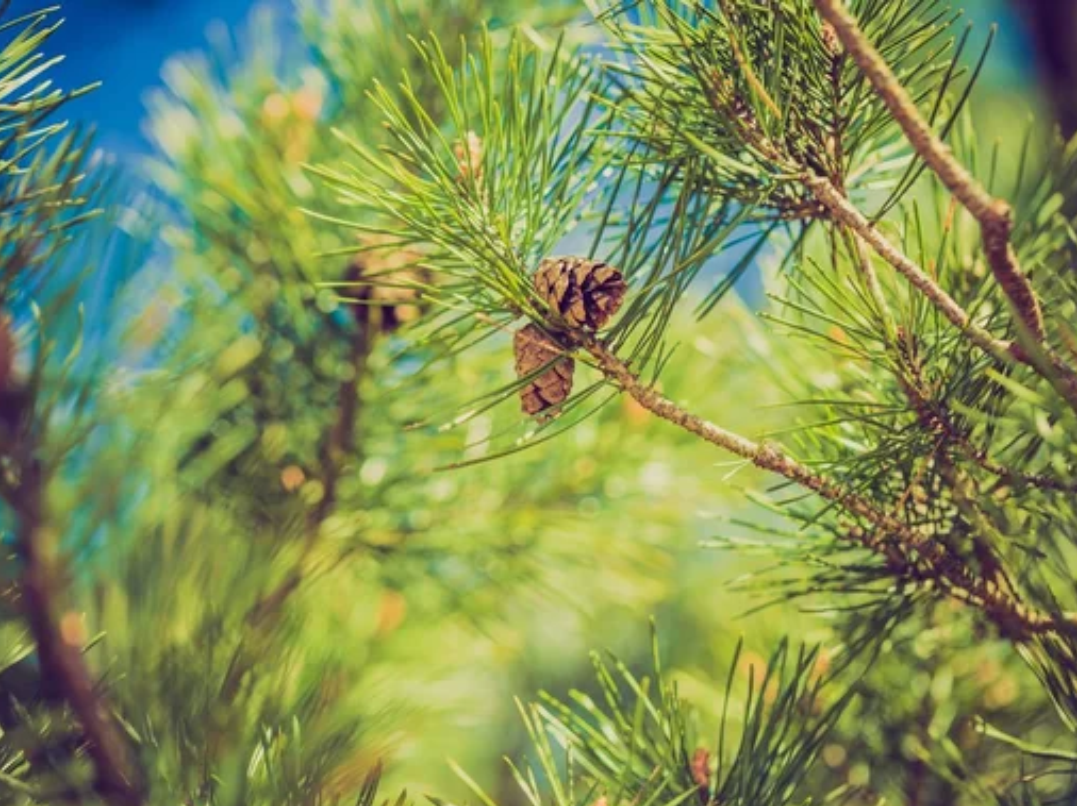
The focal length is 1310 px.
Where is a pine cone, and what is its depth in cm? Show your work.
Pixel: (545, 377)
Edge pixels: (533, 326), (550, 420)
Apparent size = √((550 - 533)² + (420 - 326)²) = 96 px
Physical size ≈ 4.3 cm
Distance from the camera = focal length × physical size / apparent size = 1310 × 4.3 / 96 = 58.7 cm
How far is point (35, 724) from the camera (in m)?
0.470
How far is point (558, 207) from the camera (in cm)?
60.7
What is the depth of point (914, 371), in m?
0.587
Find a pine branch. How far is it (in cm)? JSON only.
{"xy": [875, 519], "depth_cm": 58.2}
